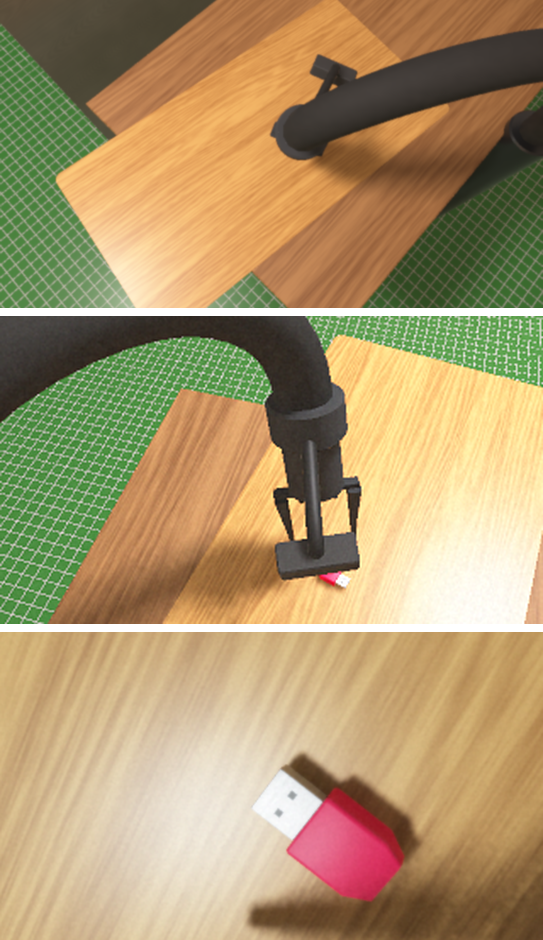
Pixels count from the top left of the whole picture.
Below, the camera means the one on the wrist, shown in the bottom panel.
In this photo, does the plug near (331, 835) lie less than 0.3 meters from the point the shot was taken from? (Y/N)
Y.
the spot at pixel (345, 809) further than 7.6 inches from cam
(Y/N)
N.
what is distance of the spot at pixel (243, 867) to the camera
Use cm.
Around 14.6 centimeters.
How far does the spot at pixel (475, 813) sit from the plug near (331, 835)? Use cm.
Roughly 3.2 centimeters.
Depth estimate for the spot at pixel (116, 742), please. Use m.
Roughly 0.147 meters from the viewpoint.
